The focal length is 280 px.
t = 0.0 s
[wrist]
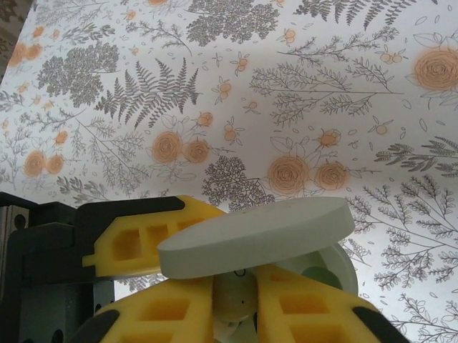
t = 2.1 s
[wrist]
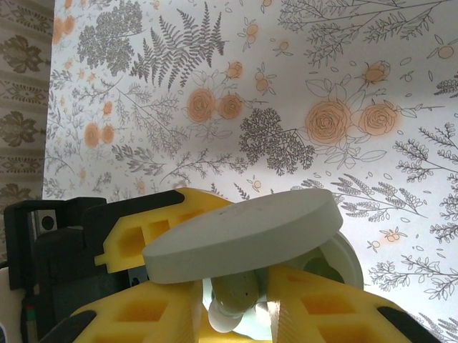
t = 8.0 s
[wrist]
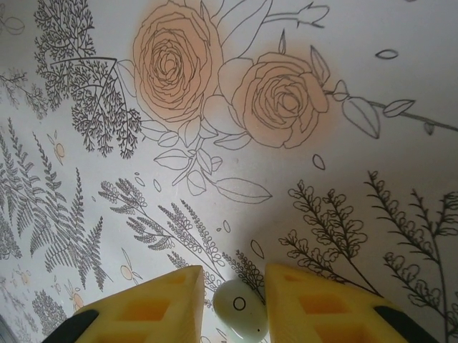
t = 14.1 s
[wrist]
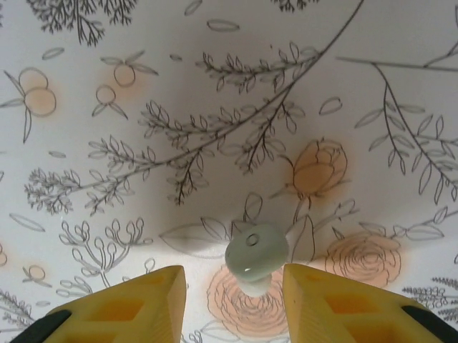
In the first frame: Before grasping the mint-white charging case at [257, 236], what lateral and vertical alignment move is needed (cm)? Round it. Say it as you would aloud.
One centimetre to the right; three centimetres up.
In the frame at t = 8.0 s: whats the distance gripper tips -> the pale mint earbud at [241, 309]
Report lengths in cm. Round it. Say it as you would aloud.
One centimetre.
